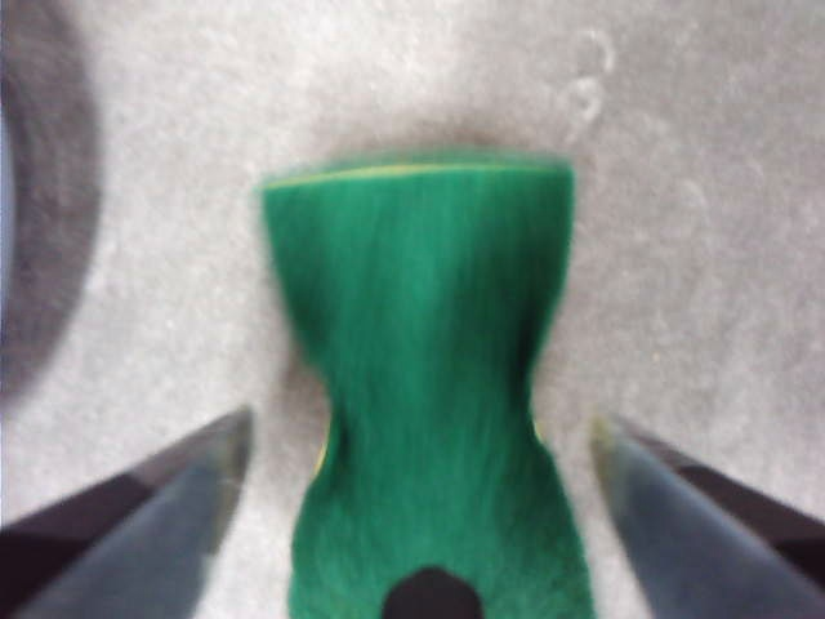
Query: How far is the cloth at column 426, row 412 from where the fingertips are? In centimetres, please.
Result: 1.6
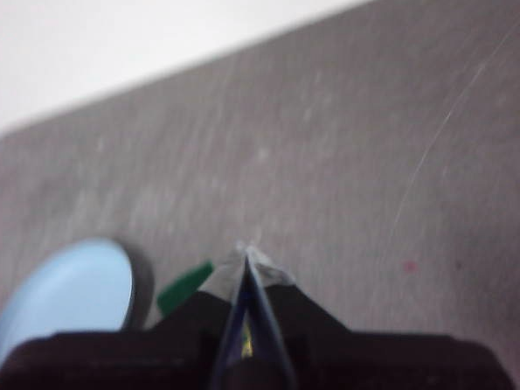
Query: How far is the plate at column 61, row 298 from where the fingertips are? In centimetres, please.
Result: 44.4
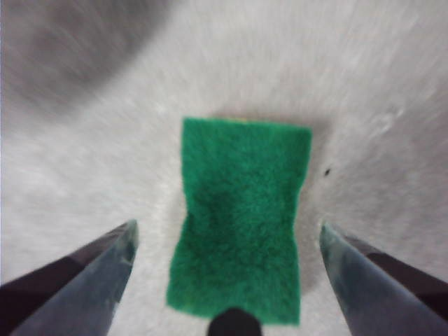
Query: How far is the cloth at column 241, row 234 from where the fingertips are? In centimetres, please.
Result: 3.0
